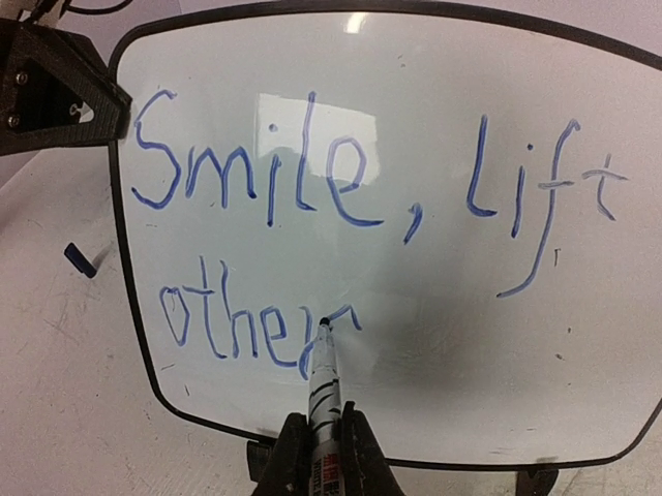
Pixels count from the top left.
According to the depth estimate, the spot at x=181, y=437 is 201 millimetres from the camera.
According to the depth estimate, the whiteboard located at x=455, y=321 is 133 millimetres from the camera.
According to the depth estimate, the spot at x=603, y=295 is 115 millimetres from the camera.
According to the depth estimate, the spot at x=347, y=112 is 117 millimetres from the camera.
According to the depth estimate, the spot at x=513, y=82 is 101 millimetres from the camera.
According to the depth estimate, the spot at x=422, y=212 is 122 millimetres from the camera.
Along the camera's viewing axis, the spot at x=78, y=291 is 278 millimetres out.
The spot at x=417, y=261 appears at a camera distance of 129 millimetres.
